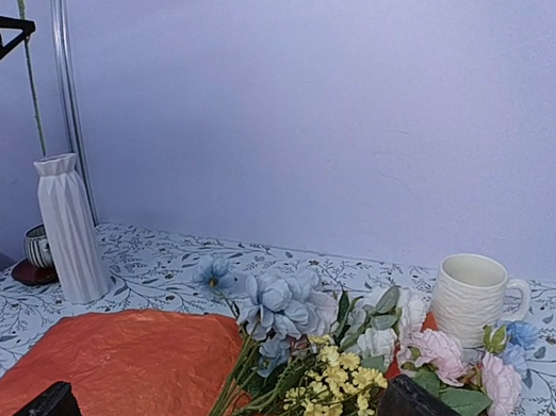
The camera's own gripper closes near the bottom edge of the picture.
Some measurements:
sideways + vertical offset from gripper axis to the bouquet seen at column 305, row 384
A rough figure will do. Right 7 cm, down 17 cm.
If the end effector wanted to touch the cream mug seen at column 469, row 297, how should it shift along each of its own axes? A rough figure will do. Right 27 cm, down 13 cm, forward 20 cm.
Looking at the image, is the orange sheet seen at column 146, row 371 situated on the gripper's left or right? Left.
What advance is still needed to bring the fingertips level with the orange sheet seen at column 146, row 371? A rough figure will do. Approx. 20 cm.
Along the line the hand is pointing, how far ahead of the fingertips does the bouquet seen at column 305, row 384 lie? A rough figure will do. Approx. 14 cm.
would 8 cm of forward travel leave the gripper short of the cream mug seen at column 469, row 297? Yep.
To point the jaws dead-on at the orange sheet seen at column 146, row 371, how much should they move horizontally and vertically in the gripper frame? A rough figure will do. Left 9 cm, down 22 cm.
